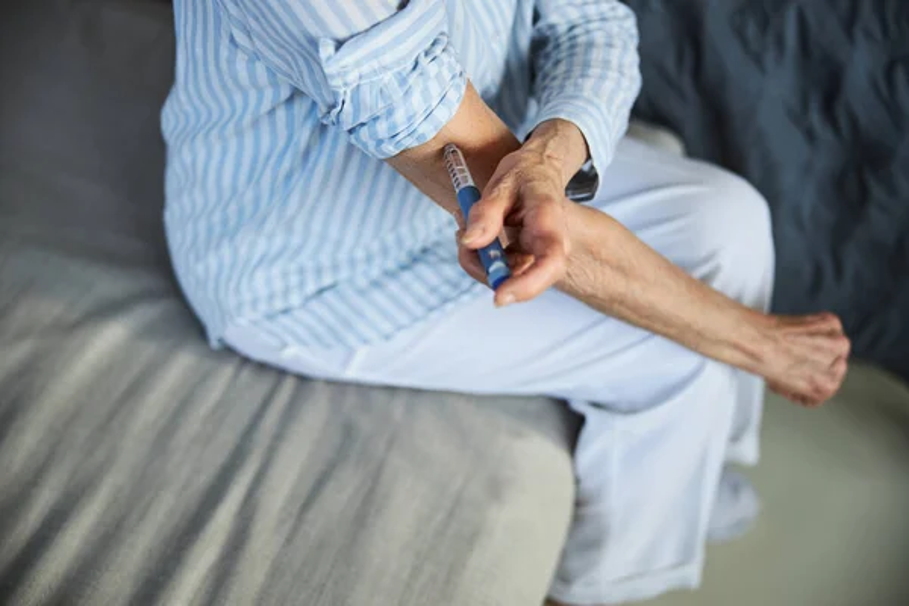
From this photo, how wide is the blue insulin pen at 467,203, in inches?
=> 0.8 in.
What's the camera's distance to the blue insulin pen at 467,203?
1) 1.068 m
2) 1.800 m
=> 1) 1.068 m
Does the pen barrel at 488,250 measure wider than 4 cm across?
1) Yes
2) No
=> 2) No
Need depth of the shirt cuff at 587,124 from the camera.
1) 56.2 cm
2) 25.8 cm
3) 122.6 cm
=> 3) 122.6 cm
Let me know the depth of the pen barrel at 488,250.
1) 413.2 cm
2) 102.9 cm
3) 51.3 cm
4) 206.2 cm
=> 2) 102.9 cm
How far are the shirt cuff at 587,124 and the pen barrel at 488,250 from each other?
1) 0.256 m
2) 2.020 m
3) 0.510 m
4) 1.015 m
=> 1) 0.256 m
